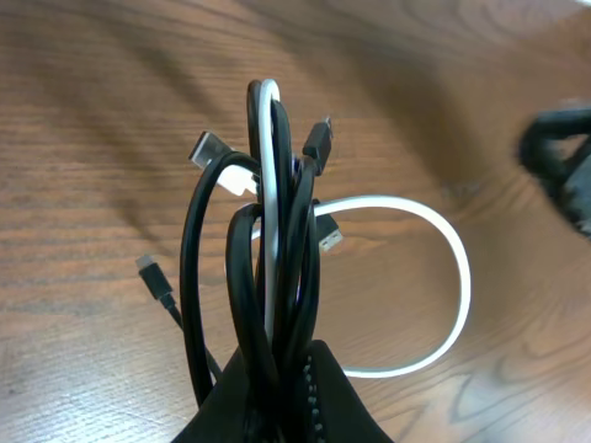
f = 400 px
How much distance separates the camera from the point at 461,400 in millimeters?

Roughly 471 mm

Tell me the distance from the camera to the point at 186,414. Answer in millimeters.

Roughly 284 mm

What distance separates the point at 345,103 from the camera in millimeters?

Roughly 391 mm

